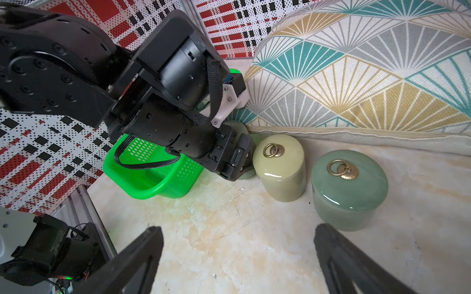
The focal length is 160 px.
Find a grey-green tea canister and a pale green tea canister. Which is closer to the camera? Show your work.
Grey-green tea canister: at (349, 179), depth ≈ 19.4 cm
Pale green tea canister: at (278, 154), depth ≈ 24.7 cm
Comparison: 19.4 < 24.7
Closer to the camera: grey-green tea canister
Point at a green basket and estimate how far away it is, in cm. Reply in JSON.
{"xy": [169, 181], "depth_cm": 29.9}
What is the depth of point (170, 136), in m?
0.19
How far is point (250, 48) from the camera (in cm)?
70.8
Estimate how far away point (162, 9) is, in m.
0.64
